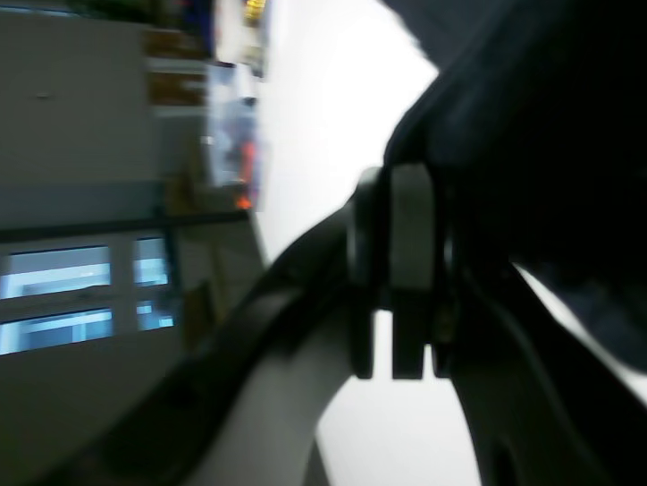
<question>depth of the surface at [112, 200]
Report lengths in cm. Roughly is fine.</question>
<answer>332 centimeters, roughly.</answer>
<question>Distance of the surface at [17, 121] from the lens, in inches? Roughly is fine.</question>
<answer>Looks like 138 inches.</answer>
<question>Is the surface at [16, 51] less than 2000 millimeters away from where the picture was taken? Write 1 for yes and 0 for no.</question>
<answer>0</answer>
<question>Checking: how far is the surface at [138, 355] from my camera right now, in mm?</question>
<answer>2487 millimeters from the camera.</answer>
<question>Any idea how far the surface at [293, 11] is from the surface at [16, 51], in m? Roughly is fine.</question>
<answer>Roughly 4.12 meters in a straight line.</answer>
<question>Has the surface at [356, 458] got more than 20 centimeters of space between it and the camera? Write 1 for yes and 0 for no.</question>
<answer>1</answer>
